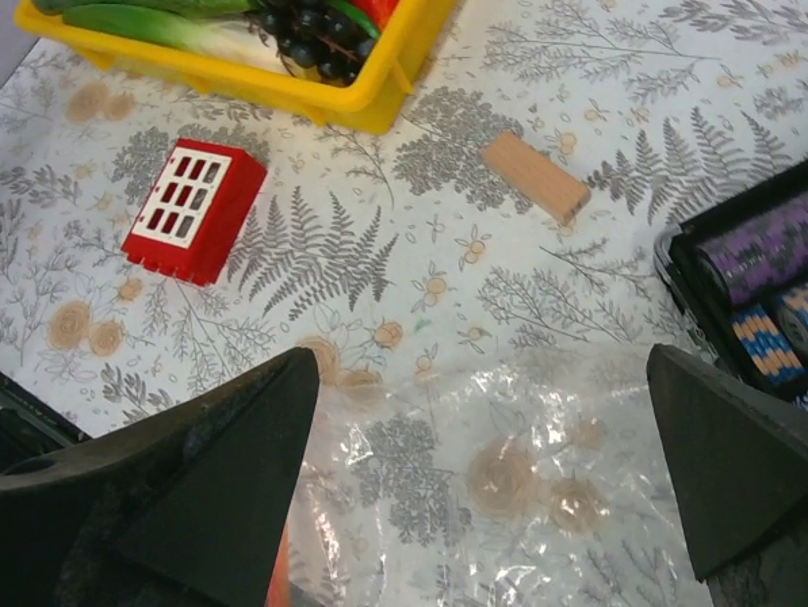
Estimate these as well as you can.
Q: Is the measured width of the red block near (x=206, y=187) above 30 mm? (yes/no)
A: Yes
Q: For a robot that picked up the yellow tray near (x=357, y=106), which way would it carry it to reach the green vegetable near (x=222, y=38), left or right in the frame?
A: left
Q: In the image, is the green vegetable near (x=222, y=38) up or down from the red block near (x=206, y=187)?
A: up
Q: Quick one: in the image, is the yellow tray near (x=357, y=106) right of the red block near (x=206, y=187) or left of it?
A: right
